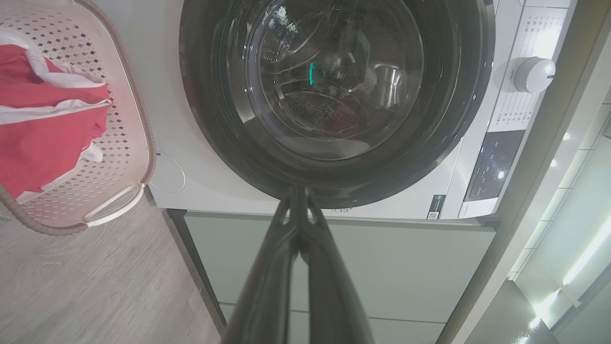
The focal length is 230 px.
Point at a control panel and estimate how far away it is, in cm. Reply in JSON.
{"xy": [492, 164], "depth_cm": 47.0}
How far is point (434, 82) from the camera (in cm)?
37.9
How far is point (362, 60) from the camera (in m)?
0.418
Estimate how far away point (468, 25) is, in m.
0.318
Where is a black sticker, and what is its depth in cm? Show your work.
Pixel: (436, 207)
Edges: (432, 219), (440, 194)
Span in pixels = √((440 − 432)² + (219 − 194)²) = 26 px
Actual span ≈ 6.1 cm
Distance = focal length × actual span / span in pixels = 230 × 6.1 / 26 = 54.0 cm
